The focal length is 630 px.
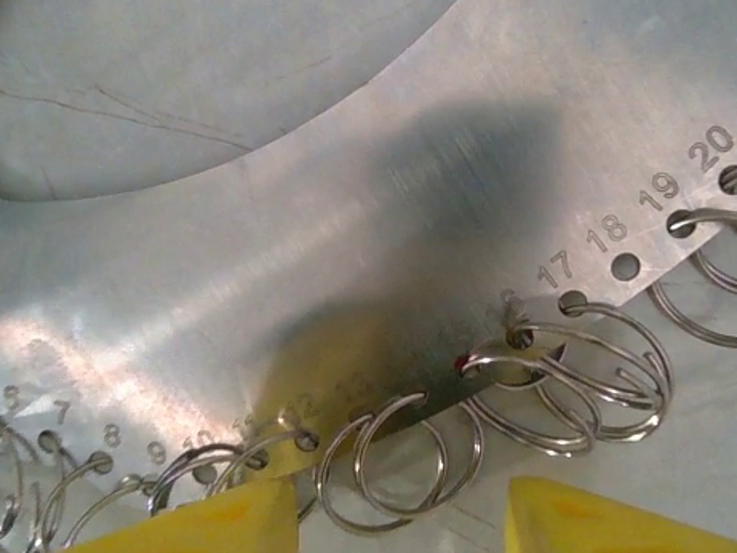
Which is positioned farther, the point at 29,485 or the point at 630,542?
the point at 29,485

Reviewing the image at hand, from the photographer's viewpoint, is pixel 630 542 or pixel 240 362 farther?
pixel 240 362

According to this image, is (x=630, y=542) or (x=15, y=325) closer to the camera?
(x=630, y=542)

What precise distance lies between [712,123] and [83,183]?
0.333 feet

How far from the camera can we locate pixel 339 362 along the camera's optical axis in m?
0.107

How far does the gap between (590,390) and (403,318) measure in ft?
0.109

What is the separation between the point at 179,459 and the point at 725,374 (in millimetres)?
94

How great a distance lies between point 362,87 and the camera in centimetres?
9.9

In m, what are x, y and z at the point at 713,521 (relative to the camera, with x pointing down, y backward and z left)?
(0.042, -0.106, -0.060)

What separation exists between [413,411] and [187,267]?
45mm

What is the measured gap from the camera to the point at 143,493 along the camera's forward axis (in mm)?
115

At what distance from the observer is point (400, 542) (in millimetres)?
112

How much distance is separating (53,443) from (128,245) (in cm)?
4.0

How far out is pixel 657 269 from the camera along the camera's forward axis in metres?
0.099

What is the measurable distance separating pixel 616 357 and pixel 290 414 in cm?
5.6

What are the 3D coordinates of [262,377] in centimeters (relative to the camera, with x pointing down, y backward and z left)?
(1.7, -10.9, 1.8)

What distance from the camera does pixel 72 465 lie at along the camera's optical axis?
116mm

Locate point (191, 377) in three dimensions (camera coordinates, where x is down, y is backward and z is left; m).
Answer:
(0.018, -0.110, 0.031)

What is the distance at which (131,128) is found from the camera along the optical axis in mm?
104

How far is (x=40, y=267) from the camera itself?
110mm

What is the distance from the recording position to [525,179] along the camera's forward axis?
0.099m
